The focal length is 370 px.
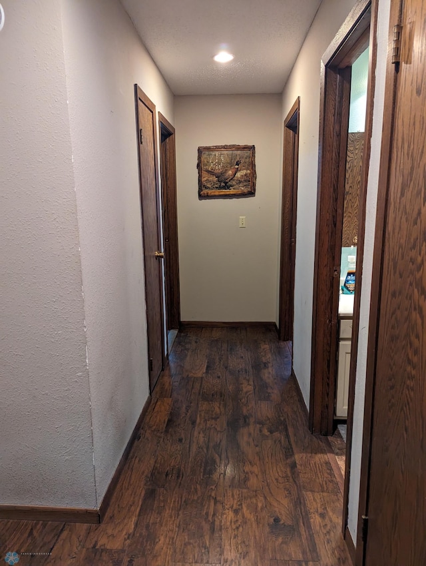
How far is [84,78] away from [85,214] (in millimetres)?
528

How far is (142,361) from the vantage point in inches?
92.1

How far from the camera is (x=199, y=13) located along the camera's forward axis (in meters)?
2.01

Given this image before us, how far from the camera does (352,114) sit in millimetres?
2352

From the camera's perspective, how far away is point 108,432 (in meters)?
1.72

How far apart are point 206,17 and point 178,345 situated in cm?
259

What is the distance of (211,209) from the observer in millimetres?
3812

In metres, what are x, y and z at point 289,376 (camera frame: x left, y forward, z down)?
(-0.60, 2.90, 0.73)

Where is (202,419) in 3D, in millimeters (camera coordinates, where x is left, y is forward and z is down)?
(69, 2340, 861)

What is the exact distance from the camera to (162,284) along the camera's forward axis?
305 centimetres

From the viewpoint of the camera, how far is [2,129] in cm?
132

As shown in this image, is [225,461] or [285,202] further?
[285,202]

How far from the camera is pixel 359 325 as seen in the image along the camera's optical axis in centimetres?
131

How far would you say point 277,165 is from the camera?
371 cm

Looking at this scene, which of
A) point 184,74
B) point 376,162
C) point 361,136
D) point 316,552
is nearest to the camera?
point 376,162

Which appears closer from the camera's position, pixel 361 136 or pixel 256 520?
pixel 256 520

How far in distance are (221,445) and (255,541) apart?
63cm

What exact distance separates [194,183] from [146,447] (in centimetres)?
258

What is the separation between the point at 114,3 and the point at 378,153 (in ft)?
5.01

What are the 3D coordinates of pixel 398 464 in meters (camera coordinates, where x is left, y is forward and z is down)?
(-0.50, 0.99, 0.48)

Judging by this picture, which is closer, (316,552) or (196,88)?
(316,552)

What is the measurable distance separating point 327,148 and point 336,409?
145 centimetres

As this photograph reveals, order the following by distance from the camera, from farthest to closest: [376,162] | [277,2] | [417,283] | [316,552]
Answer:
[277,2]
[316,552]
[376,162]
[417,283]
